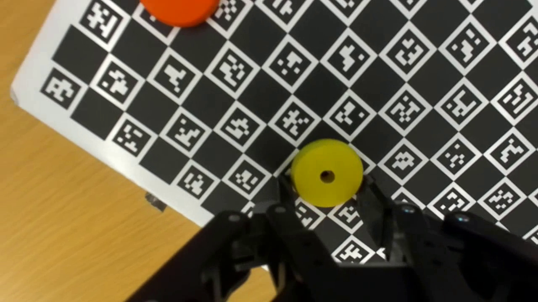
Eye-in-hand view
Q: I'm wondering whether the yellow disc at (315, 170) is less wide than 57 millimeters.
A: Yes.
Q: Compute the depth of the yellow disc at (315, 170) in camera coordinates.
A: That's 157 millimeters.
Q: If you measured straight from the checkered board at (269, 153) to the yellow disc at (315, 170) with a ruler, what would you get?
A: Looks like 26 millimeters.
